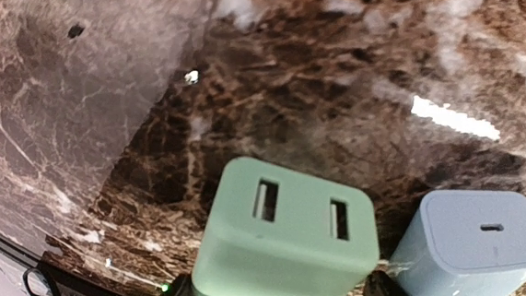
1. Suppose a gust pushed the pale blue plug at pixel <470, 255> leftward in the camera's view. Would that bring it nearer to the green plug at pixel <284, 241> side to side?
yes
2. Suppose an object were set at the exact midpoint of the green plug at pixel <284, 241> and the pale blue plug at pixel <470, 255>. Would it show up right of the green plug at pixel <284, 241> in the image?
yes
